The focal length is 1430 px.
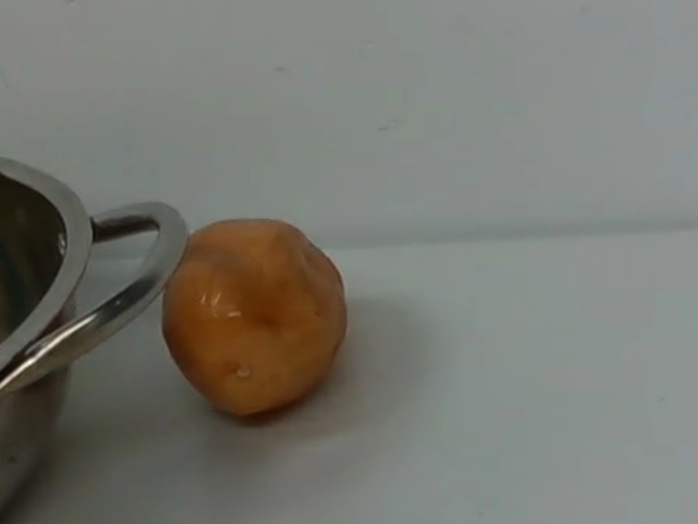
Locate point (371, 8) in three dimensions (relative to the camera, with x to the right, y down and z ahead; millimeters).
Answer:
(9, -99, 579)

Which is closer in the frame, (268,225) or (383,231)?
(268,225)

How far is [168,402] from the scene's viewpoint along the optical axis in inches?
20.32

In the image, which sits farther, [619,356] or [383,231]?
[383,231]

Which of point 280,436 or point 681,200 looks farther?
point 681,200

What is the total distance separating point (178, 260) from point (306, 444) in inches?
2.93

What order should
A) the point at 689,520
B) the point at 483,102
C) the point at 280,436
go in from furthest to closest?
the point at 483,102 > the point at 280,436 > the point at 689,520

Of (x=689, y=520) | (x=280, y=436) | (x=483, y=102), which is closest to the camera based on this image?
(x=689, y=520)

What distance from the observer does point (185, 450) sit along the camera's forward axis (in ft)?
1.60

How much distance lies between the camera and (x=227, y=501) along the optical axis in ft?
1.50

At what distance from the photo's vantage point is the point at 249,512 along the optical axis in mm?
449

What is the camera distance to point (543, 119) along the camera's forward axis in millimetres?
588

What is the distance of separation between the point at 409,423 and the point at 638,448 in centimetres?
8.0

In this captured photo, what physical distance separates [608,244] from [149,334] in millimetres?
185

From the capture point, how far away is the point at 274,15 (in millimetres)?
588

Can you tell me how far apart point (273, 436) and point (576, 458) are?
106 mm

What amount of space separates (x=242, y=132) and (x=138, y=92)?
0.148 feet

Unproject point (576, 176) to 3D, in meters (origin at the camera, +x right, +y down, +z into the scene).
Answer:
(0.095, -0.036, 0.598)

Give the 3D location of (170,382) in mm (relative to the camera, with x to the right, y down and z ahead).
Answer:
(-65, 44, 529)

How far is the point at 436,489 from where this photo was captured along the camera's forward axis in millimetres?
443

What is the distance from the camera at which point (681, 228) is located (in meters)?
0.58

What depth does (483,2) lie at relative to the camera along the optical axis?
1.866ft

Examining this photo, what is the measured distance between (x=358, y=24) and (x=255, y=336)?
17.1cm
